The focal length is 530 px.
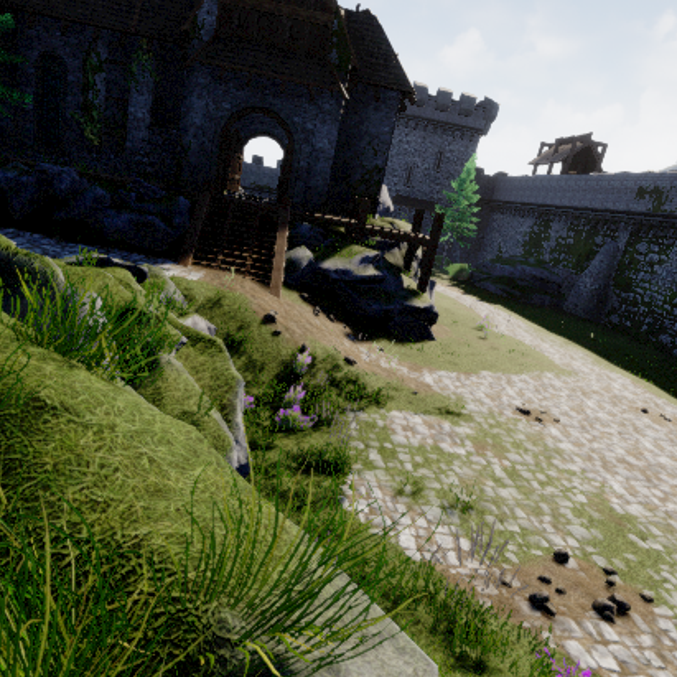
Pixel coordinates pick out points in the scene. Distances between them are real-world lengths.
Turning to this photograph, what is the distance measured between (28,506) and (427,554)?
7.02 m

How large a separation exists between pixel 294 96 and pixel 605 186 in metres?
29.2

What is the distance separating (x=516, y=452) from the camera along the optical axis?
504 inches

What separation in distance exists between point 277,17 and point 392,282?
1125cm

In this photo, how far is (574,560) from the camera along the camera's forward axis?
8919 millimetres

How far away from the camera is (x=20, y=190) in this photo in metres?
17.5

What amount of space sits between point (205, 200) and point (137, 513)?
18.2 metres

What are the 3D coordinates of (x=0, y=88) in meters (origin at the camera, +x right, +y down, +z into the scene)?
(-13.36, -9.86, 20.17)

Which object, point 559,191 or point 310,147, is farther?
point 559,191

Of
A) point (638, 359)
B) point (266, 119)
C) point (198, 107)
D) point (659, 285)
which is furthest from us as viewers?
point (659, 285)

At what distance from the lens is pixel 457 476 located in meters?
10.9

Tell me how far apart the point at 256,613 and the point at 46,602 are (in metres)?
0.97

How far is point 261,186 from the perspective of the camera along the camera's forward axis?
193 ft

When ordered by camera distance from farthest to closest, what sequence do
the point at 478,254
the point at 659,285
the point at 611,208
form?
1. the point at 478,254
2. the point at 611,208
3. the point at 659,285

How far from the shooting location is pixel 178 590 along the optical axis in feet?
6.94

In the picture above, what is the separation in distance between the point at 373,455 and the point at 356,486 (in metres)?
1.49

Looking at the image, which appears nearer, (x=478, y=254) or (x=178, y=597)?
(x=178, y=597)

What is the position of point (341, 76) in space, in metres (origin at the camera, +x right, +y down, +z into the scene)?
(0.04, -10.50, 21.59)

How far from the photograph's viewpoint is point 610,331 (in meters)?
35.2

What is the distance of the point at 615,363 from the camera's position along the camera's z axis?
25.5 metres

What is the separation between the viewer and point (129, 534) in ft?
6.79

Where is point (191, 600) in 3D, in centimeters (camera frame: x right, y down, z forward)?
(-61, 108, 210)

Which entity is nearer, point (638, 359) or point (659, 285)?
point (638, 359)
